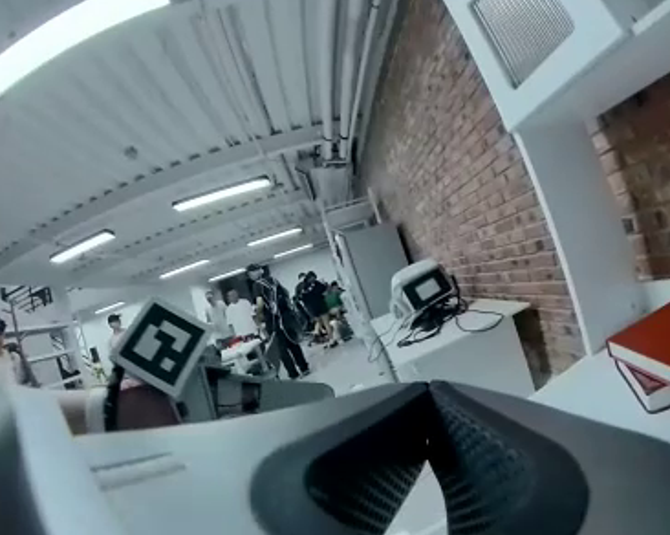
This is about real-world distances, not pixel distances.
how far apart the point at (513, 273) and the point at (436, 185) Somewhere around 0.73 m.
Is the point at (429, 224) nearer the camera than the point at (436, 185), or is it the reverse? The point at (436, 185) is closest.
How far away does the point at (513, 273) sit from the point where this was shot? The camera is 1.01 m from the point at (513, 273).
The point at (185, 134) and the point at (284, 180): distance? Close to 1.57 m.
Depth estimate for the point at (255, 343), please. Roughly 3.13 m.
Give the 3D distance separating the point at (255, 343) and the point at (667, 81). My estimate is 3.49 m.
So which is further, the point at (667, 81) or the point at (284, 180)? Looks like the point at (284, 180).
i need the depth for the point at (185, 134) 2.55 m from the camera.
